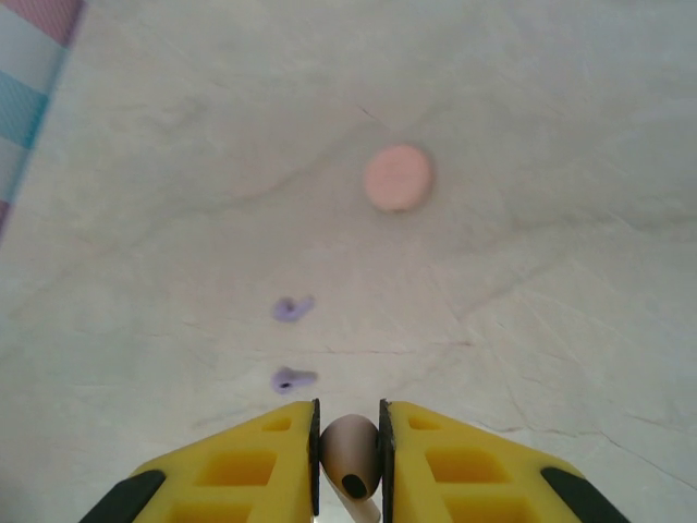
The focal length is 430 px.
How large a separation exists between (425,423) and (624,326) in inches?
8.22

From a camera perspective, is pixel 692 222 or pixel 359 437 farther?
pixel 692 222

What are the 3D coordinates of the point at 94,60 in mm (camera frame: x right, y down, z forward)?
(-340, -276, 578)

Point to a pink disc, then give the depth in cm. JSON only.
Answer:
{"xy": [398, 178], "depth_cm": 29.9}

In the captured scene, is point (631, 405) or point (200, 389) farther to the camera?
point (200, 389)

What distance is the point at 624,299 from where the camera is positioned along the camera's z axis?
23.7 centimetres

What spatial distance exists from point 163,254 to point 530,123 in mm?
339

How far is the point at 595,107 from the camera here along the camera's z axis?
0.269 m

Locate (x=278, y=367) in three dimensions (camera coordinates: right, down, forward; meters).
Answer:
(-0.050, 0.080, 0.326)

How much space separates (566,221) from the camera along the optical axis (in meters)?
0.260

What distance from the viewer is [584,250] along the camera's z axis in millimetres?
252

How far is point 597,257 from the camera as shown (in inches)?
9.77

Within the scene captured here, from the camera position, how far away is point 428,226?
30.0 cm

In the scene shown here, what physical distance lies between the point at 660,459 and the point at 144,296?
411 millimetres

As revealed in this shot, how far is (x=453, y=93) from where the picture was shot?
0.317 metres

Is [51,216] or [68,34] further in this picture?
[68,34]

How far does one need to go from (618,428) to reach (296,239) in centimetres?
24.6

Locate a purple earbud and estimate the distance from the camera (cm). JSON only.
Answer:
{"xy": [293, 309], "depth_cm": 33.3}

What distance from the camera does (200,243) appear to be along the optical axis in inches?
15.61

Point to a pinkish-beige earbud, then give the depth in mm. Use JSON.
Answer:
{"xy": [350, 452], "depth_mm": 82}
